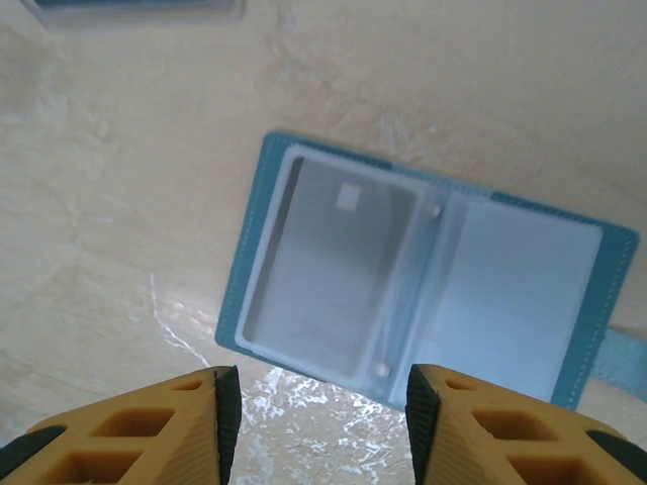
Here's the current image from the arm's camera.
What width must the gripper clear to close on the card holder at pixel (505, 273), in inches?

4.0 inches

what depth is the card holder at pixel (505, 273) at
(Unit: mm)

About 163 millimetres.

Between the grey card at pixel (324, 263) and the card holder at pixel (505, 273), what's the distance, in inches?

Around 3.0 inches.

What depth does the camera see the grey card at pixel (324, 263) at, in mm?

The grey card at pixel (324, 263) sits about 174 millimetres away.

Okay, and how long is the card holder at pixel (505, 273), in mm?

My estimate is 163 millimetres.

